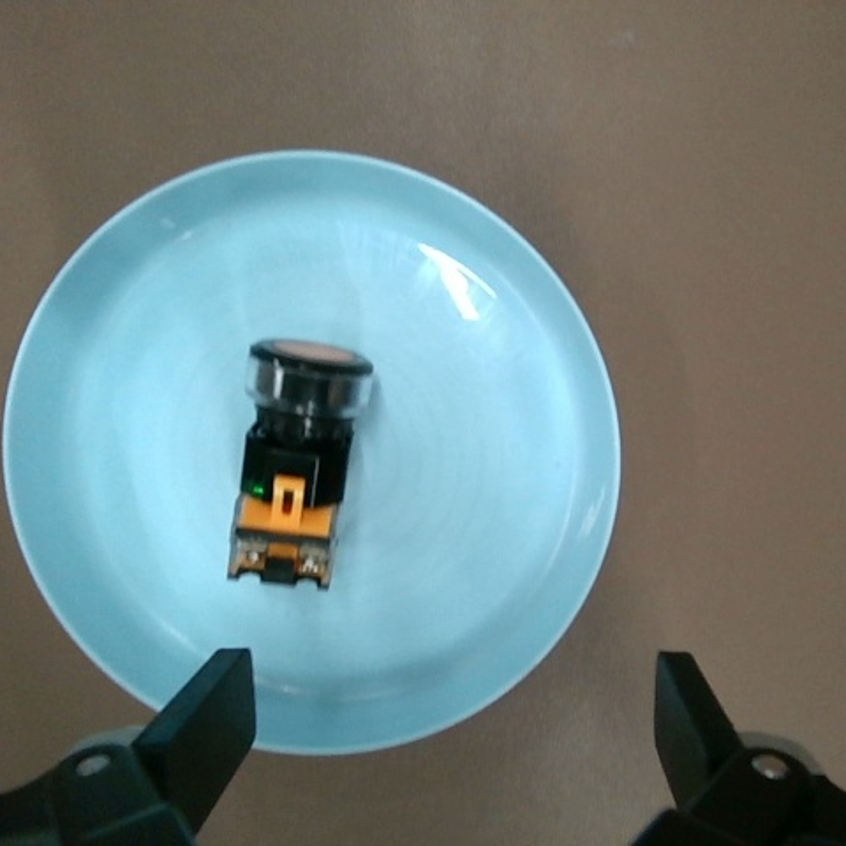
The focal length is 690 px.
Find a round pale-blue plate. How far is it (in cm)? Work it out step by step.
Pixel: (510, 351)
Opposite edges: (22, 338), (601, 562)
Apparent size = √((601 − 22)² + (562 − 338)²) = 621 px
True size ≈ 18.7 cm
Depth = focal length × true size / apparent size = 690 × 18.7 / 621 = 20.8 cm
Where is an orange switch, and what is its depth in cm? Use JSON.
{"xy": [295, 460], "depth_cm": 19.0}
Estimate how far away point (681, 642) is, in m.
0.242
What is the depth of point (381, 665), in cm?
22.9
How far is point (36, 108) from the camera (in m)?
0.210
